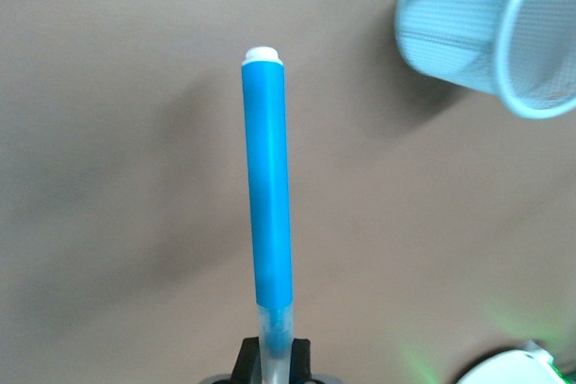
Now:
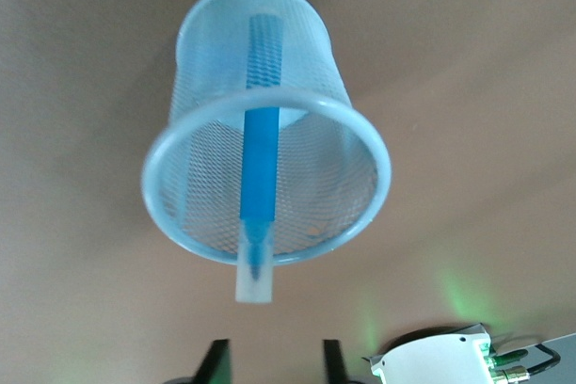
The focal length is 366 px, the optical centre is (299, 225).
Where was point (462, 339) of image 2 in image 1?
[528, 356]
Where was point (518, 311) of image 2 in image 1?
[567, 319]
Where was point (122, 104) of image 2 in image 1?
[343, 34]
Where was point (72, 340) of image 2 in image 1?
[139, 378]
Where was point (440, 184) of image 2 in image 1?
[538, 149]
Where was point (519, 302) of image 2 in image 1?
[568, 307]
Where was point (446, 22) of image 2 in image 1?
out of view
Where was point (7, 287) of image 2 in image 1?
[115, 276]
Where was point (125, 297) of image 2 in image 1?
[235, 296]
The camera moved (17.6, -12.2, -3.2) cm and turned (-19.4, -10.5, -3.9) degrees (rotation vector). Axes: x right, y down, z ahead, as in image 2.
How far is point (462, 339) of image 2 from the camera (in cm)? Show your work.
Match in image 1: (528, 356)
Lens distortion: small
Without the rotation = (528, 356) rotated by (19.4, 10.5, 3.9) degrees = (606, 254)
Parallax in x = 606 - 462 = 144 px
Pixels from centre = 606 - 299 = 307 px
Depth = (focal length × move right - pixels from centre × move ahead) / parallax = (366 × 17.6 - 307 × (-3.2)) / 144 = (6441.6 - (-982.4)) / 144 = 7424 / 144 = 51.6 cm
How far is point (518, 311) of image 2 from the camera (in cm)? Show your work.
Match in image 1: (567, 319)
Lens distortion: small
Without the rotation = (567, 319) rotated by (19.4, 10.5, 3.9) degrees = (669, 220)
Parallax in x = 669 - 518 = 151 px
Pixels from centre = 669 - 299 = 370 px
Depth = (focal length × move right - pixels from centre × move ahead) / parallax = (366 × 17.6 - 370 × (-3.2)) / 151 = (6441.6 - (-1184)) / 151 = 7625.6 / 151 = 50.5 cm
